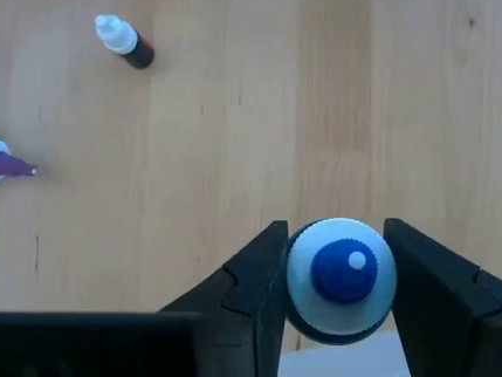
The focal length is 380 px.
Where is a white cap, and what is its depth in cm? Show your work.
Pixel: (116, 32)
Endpoints: (104, 43), (126, 21)
Size in pixels = sqrt((126 - 104)^2 + (43 - 21)^2) = 31 px
Actual size ≈ 1.7 cm
Depth = focal length * actual size / size in pixels = 380 * 1.7 / 31 = 20.8 cm
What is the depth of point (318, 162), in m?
0.238
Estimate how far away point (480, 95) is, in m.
0.240
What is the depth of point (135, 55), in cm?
22.8
